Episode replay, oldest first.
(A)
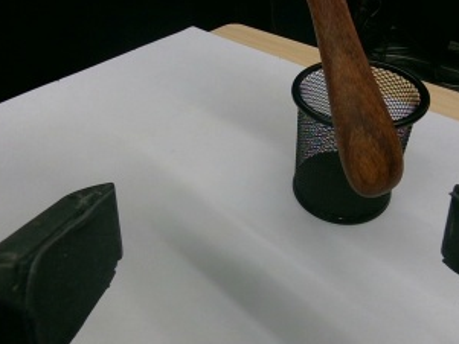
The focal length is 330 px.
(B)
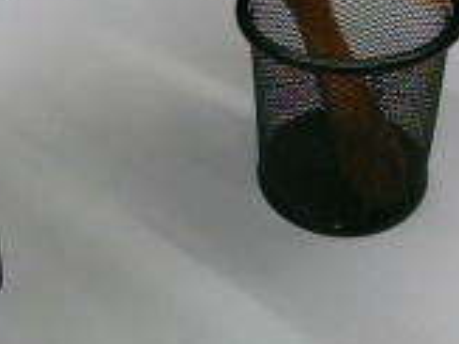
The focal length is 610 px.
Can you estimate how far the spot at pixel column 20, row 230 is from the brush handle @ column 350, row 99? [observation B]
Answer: I'd say 17.2 centimeters.
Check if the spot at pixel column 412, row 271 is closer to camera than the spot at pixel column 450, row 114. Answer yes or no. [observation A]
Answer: Yes.
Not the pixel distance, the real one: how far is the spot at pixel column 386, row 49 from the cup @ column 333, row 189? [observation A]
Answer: It comes to 182.7 centimeters.
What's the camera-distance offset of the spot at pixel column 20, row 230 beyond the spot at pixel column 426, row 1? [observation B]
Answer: It's 4.6 centimeters farther away.
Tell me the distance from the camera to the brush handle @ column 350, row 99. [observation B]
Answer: Approximately 22.1 centimeters.
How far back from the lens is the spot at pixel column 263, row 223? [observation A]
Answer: Its depth is about 26.6 centimeters.
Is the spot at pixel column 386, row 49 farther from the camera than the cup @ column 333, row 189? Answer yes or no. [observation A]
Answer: Yes.
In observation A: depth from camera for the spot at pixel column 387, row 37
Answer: The depth is 180.4 centimeters.
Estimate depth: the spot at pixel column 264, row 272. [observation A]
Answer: Looks like 23.5 centimeters.
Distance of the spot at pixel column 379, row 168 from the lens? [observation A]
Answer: Estimated at 14.2 centimeters.
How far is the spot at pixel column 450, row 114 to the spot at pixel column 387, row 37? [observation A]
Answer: Just about 171.0 centimeters.
